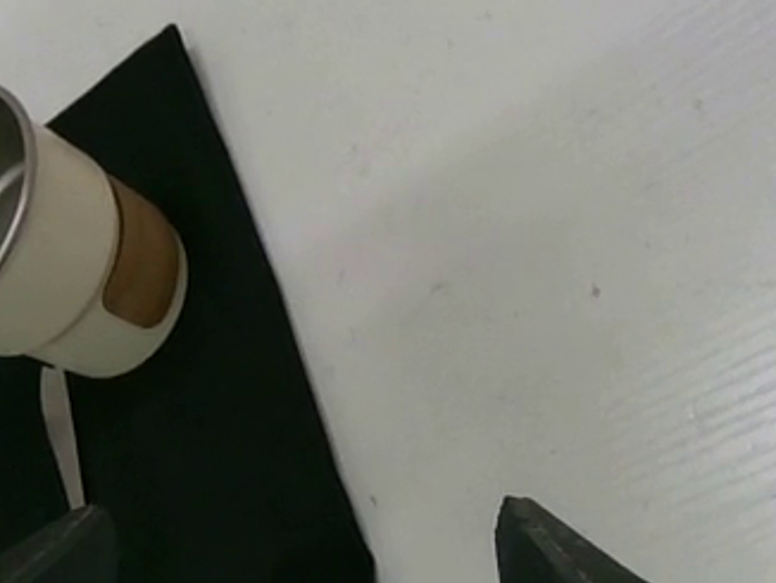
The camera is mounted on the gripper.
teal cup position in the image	not in this picture
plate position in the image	not visible
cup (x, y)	x=13, y=241
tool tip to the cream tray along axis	no cream tray in view
